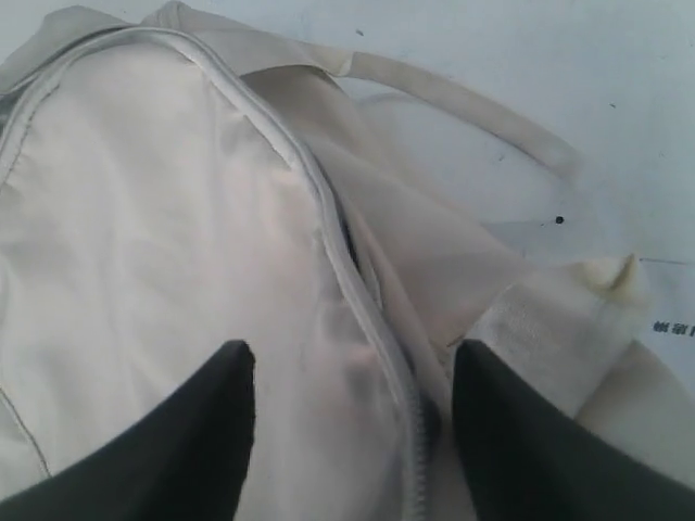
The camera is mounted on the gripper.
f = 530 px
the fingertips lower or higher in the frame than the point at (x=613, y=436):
Higher.
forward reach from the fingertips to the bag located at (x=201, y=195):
0.140 meters.
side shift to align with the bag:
0.069 meters to the left.
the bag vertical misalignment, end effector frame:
0.002 meters up.
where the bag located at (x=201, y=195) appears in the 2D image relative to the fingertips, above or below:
Above.
